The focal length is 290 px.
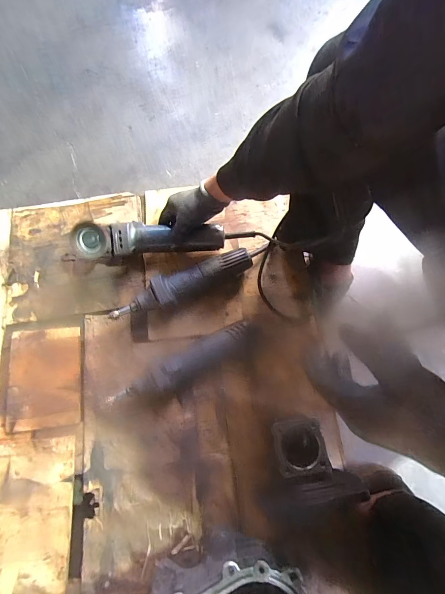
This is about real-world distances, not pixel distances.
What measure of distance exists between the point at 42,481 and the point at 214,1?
1499 millimetres

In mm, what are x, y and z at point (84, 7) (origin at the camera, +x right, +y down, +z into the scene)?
(-478, -1003, 1007)

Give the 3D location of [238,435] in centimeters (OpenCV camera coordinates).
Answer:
(3.0, 25.1, 52.9)

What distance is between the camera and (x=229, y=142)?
832mm

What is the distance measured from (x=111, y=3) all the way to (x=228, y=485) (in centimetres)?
150.3

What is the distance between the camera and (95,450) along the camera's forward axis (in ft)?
1.709

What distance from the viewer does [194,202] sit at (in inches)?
19.52

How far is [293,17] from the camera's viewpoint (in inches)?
38.97

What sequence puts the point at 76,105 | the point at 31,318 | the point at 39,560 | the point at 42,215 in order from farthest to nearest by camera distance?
the point at 76,105
the point at 42,215
the point at 31,318
the point at 39,560

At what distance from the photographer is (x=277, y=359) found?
1.838 ft

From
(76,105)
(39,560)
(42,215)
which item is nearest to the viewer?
(39,560)

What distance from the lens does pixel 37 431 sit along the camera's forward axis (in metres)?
0.528

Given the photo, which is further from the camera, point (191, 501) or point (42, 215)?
point (42, 215)

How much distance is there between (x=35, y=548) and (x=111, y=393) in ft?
0.832

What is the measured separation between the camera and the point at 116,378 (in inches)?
21.74

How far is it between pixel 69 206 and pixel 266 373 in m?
0.562

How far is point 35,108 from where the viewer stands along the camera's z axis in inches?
35.44

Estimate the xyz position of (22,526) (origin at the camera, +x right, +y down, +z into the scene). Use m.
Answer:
(-0.327, 0.375, 0.476)

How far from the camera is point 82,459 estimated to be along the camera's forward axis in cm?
51.7

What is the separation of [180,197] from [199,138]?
0.448 meters

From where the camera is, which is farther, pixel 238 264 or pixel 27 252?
pixel 27 252

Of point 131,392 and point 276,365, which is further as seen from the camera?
point 276,365

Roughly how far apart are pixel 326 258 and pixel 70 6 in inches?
49.73
